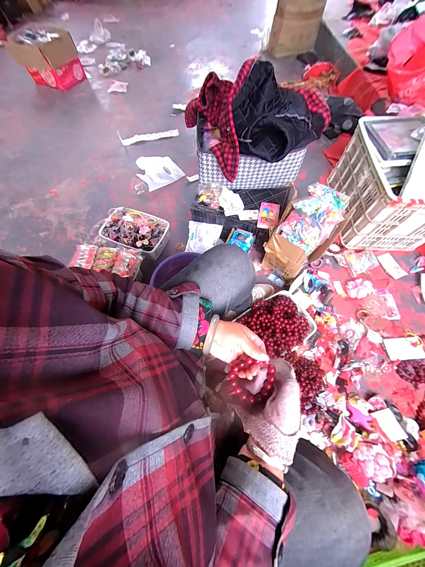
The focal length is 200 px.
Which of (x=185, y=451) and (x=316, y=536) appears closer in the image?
(x=185, y=451)

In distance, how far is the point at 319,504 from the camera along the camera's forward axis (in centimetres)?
29.8

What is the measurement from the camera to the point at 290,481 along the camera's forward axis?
0.322 metres

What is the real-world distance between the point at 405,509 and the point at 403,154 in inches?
44.28

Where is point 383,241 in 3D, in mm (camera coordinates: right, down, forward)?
(791, -195, 908)

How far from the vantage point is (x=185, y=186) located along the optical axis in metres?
1.199

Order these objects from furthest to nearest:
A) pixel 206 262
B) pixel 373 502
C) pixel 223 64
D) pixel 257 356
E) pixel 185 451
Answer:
pixel 223 64
pixel 373 502
pixel 206 262
pixel 257 356
pixel 185 451

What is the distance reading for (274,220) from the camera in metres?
0.798

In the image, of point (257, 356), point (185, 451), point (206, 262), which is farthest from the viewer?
point (206, 262)

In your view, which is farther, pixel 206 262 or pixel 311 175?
pixel 311 175

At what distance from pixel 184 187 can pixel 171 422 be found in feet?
4.052

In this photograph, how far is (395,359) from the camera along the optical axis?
76.0 centimetres

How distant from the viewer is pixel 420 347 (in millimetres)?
772

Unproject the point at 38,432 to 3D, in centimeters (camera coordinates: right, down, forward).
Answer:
(-10.2, 8.7, 11.5)

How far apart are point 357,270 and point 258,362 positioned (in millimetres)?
805

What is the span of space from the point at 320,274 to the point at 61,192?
1596mm

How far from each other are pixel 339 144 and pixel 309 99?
2.588ft

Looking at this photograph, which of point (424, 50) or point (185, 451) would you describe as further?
point (424, 50)

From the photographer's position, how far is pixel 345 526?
28.3cm

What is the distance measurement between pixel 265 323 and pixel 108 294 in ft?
1.788

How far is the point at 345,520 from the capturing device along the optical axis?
0.937 feet

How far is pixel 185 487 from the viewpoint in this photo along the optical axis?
0.187 m

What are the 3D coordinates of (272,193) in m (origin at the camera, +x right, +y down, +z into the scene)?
(0.272, -0.404, 0.881)
